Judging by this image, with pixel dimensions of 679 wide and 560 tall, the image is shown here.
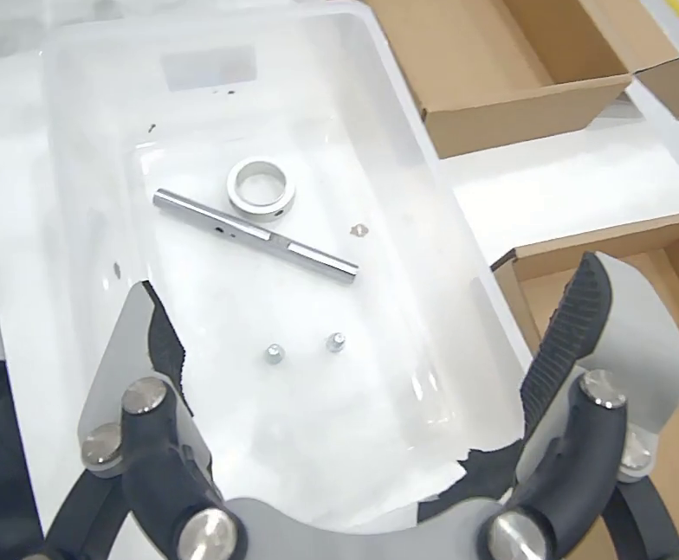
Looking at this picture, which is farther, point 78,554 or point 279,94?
point 279,94

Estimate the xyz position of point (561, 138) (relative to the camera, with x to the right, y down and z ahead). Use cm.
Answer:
(21.8, -13.6, 37.5)

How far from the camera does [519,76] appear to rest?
1.279 ft

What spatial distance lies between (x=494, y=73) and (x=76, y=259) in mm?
389

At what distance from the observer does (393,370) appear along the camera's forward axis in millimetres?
294

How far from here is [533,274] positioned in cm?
31.1

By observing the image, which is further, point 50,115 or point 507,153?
point 507,153

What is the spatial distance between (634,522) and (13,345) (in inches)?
12.53

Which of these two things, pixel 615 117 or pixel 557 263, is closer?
pixel 557 263

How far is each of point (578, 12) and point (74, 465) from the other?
1.739 feet

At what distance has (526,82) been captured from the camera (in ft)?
1.28

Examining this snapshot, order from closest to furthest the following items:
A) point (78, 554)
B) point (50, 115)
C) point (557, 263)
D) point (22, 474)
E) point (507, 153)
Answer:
point (78, 554) → point (50, 115) → point (557, 263) → point (507, 153) → point (22, 474)

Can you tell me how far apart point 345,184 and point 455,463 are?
0.21m

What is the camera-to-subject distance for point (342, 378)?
0.945ft

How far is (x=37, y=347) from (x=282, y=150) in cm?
20.6

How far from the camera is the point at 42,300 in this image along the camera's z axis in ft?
0.92

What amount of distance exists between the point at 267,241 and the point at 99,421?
20.9 centimetres

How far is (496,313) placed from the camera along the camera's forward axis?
0.23 meters

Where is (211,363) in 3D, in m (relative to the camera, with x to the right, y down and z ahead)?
(-0.082, 0.054, 0.280)

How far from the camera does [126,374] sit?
95 mm

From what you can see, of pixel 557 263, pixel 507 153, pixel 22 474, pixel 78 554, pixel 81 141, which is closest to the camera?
pixel 78 554

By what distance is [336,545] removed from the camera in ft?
0.20

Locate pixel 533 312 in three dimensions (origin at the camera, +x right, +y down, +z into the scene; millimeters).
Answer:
(151, 28, 316)
